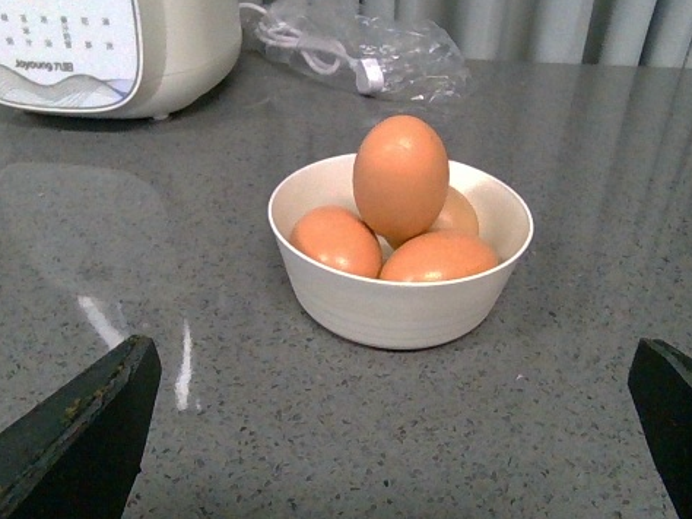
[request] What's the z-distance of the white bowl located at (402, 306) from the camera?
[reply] 22.5cm
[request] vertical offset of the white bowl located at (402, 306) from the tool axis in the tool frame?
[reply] 7.0cm down
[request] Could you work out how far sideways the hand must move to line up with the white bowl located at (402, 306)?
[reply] 1.7cm right
